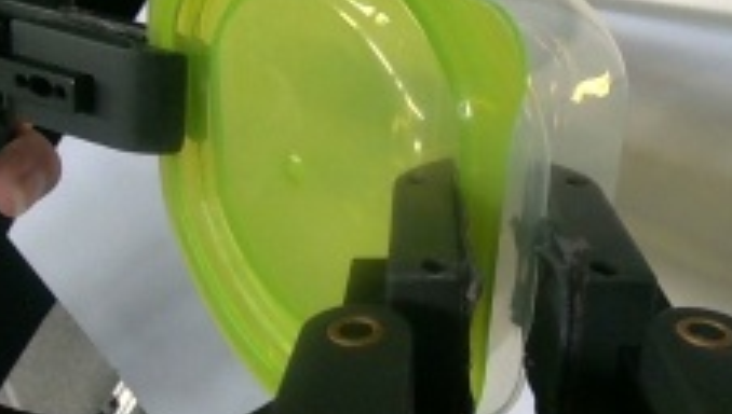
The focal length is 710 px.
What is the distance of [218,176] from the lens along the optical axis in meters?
0.169

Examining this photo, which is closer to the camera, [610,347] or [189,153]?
[610,347]

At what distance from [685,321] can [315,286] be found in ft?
0.320

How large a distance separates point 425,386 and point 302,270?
0.082 metres

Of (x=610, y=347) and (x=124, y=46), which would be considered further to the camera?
(x=124, y=46)

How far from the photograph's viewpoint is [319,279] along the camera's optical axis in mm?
156

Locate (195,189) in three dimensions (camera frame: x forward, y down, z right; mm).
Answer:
(174, -4, -41)

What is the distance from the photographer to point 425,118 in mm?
106

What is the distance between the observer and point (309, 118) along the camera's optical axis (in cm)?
13.5

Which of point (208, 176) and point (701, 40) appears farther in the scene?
point (701, 40)

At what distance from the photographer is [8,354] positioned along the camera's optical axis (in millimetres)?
1404

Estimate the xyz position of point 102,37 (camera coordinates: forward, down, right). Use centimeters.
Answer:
(17.2, -4.1, -6.3)

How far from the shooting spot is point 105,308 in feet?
1.344

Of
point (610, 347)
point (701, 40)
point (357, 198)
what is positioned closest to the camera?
point (610, 347)

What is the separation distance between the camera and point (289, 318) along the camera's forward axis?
0.546 ft

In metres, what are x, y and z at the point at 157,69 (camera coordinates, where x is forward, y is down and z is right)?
(0.168, -0.032, -0.048)

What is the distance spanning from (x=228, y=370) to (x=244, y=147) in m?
0.192

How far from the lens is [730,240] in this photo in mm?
206

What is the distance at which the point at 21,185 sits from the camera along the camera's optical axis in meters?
0.202

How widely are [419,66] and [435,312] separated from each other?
0.140ft

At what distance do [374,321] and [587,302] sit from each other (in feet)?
0.074

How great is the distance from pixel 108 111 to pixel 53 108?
1.4 centimetres

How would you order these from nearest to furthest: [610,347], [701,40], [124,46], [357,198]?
[610,347] < [357,198] < [124,46] < [701,40]
